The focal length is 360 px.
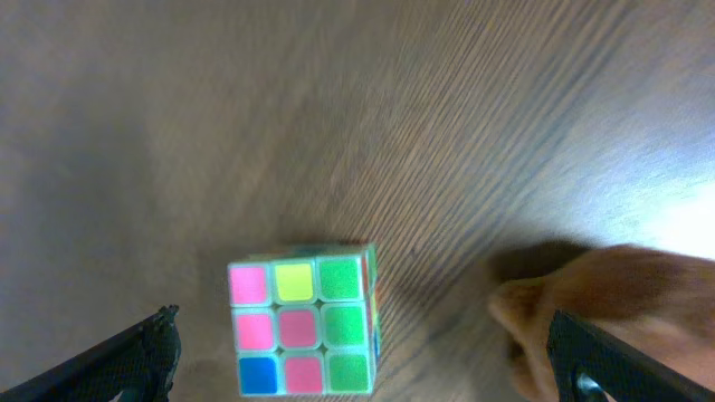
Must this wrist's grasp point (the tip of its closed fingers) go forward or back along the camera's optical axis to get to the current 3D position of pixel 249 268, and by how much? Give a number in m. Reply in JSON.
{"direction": "forward", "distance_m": 0.055}

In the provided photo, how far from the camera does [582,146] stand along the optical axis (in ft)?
0.601

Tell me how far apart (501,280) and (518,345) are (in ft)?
0.115

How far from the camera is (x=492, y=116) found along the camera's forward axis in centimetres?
19.0

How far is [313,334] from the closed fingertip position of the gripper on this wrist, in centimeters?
5.8

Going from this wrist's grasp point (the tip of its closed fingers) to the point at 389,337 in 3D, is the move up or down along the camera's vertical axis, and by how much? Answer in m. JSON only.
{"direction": "down", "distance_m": 0.041}

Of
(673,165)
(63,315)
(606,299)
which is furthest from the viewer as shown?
(63,315)

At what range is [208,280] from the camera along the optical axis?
0.212 metres

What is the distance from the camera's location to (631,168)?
18.0 centimetres

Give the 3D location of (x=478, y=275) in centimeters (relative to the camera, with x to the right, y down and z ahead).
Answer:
(6.6, 4.0, 19.1)

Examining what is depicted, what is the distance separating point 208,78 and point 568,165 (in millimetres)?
205

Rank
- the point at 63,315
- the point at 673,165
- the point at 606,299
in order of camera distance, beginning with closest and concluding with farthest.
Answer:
the point at 606,299
the point at 673,165
the point at 63,315

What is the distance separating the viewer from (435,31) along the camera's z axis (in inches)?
7.65

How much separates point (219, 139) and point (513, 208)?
168 mm

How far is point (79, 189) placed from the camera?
0.740 ft

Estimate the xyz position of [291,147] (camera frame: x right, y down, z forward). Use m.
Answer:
(-0.036, -0.029, 0.205)

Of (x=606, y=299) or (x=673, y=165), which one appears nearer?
(x=606, y=299)

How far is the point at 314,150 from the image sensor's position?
20.3 cm

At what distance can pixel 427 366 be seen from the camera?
0.639ft

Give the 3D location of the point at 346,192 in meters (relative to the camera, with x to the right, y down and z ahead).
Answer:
(-0.004, -0.004, 0.201)

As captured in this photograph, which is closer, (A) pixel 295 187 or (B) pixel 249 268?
(B) pixel 249 268

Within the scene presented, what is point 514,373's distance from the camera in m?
0.188

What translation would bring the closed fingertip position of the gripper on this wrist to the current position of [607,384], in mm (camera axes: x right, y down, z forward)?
(51, 2, -22)

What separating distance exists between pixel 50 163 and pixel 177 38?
115 millimetres

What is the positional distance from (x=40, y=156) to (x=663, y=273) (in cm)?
33.3

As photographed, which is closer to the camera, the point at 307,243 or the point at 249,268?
the point at 249,268

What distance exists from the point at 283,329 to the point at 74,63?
22.0 cm
